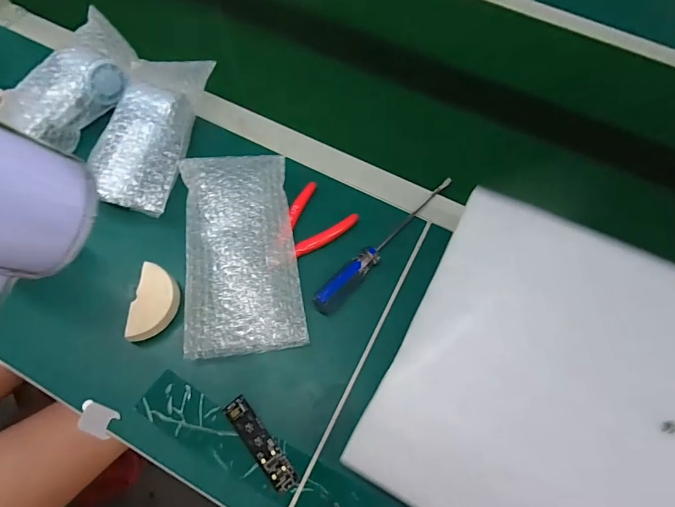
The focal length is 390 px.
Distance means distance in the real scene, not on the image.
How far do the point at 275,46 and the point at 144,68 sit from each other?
0.630 metres

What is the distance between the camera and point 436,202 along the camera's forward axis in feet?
1.583

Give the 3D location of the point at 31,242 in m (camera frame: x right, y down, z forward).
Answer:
(-0.115, -0.004, 0.148)

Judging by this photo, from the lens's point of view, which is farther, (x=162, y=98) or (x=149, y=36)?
(x=149, y=36)

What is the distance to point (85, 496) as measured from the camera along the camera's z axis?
2.685 feet

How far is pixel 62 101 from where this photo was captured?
46.2cm

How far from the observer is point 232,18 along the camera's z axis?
3.383ft

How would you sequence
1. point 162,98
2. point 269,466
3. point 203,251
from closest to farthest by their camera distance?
point 269,466, point 203,251, point 162,98

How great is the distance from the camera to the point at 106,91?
500 mm

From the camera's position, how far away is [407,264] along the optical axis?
0.442 m

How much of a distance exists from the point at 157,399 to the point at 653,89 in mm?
975

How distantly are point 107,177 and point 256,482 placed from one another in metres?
0.343

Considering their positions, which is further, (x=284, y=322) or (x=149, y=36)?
(x=149, y=36)

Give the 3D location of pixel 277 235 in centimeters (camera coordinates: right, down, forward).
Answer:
(-6.3, -1.9, 41.6)

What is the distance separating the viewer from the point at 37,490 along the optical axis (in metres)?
0.495

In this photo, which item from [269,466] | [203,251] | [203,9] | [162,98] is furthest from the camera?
[203,9]

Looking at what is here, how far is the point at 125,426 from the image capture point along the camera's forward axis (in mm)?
365

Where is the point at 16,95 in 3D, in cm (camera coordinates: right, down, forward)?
(-37.1, -18.3, 45.6)

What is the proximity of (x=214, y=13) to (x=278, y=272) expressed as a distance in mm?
928

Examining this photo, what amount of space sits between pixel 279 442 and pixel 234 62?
1.010m

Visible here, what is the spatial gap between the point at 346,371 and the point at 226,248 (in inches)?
6.69

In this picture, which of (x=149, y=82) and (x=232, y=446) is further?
(x=149, y=82)

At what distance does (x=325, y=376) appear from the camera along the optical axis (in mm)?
390
